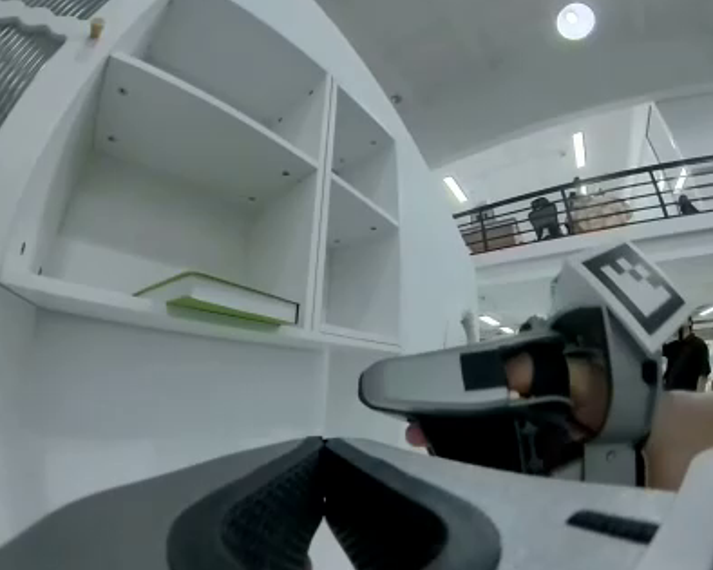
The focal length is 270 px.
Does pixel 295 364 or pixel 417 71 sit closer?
pixel 295 364

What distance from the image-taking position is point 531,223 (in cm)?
398.6

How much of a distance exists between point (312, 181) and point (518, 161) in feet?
17.501

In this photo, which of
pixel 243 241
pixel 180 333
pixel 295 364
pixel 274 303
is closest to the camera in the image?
pixel 274 303

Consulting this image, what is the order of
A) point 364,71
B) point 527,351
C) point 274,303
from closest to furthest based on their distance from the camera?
point 527,351 < point 274,303 < point 364,71

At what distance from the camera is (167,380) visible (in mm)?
428

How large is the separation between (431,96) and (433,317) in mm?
4491

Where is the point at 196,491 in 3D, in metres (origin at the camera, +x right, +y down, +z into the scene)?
(-0.043, 0.056, 0.055)

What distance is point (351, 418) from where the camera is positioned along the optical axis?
655 mm

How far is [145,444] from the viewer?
365mm

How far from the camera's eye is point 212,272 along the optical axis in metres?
0.533

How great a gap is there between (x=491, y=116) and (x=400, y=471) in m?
5.310

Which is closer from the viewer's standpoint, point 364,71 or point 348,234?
point 348,234

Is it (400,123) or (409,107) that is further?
(409,107)

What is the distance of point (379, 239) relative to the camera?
732 mm

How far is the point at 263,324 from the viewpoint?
349 millimetres

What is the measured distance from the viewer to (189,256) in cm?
49.6

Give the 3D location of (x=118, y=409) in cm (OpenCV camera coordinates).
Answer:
(-41.6, 21.5, 34.5)

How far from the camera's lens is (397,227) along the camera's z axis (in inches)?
27.23

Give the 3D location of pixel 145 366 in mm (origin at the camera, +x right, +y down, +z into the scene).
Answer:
(-386, 146, 402)

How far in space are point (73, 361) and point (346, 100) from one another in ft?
2.679

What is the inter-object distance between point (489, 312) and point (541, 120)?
3.357 meters

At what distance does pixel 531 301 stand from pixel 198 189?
481.4 centimetres
